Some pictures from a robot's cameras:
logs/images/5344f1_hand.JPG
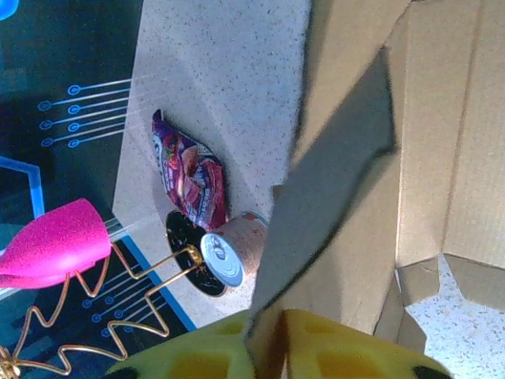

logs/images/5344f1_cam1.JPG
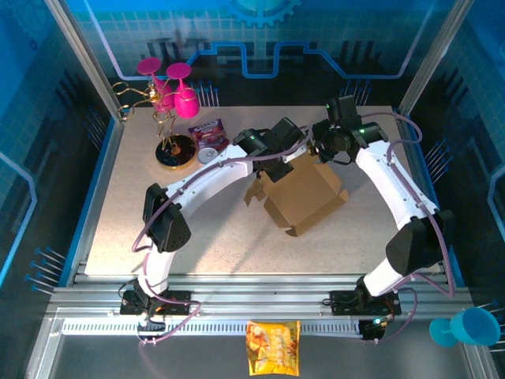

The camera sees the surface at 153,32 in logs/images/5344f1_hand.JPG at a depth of 48.7 cm.
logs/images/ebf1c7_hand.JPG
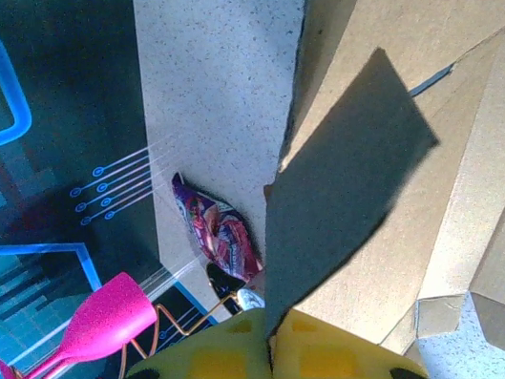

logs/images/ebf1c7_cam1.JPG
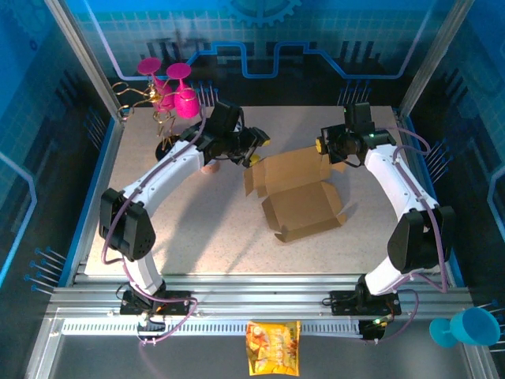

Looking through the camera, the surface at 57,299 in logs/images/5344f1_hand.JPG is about 76.6 cm away.
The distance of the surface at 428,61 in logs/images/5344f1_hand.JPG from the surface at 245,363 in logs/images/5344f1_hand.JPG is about 21.8 cm.
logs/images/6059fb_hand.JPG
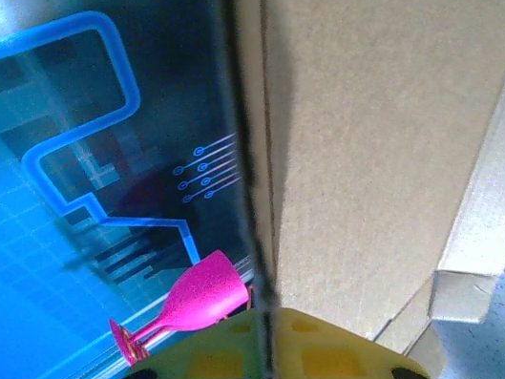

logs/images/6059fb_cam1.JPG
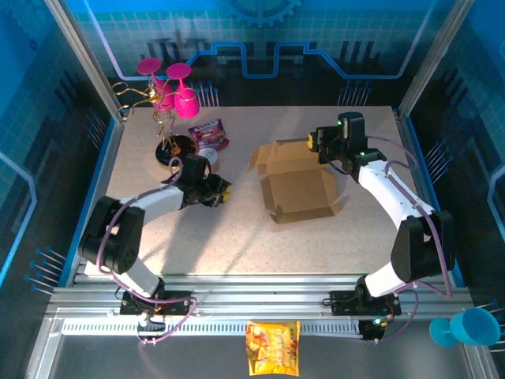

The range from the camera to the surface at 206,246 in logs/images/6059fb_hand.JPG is 76.9 cm.
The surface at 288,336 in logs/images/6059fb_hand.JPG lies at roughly 7.5 cm from the camera.
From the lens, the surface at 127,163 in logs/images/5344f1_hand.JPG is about 69.3 cm away.
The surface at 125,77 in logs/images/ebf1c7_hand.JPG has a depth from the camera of 48.5 cm.
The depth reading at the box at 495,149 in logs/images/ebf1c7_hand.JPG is 22.3 cm.
